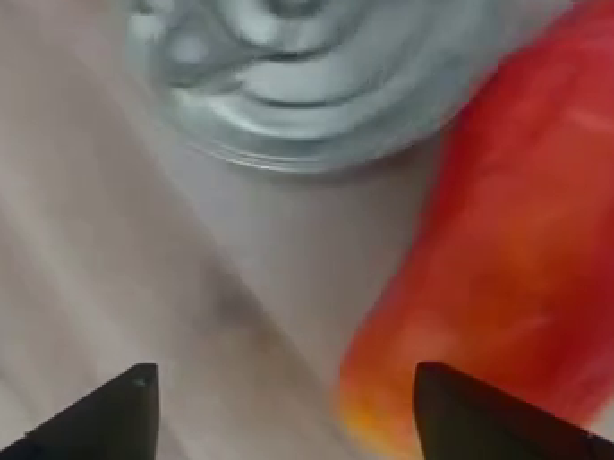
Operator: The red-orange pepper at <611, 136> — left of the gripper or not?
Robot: no
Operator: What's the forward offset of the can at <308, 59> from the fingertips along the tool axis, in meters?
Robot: 0.034 meters
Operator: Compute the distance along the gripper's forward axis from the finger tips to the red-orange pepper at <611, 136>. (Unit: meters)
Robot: 0.008 meters
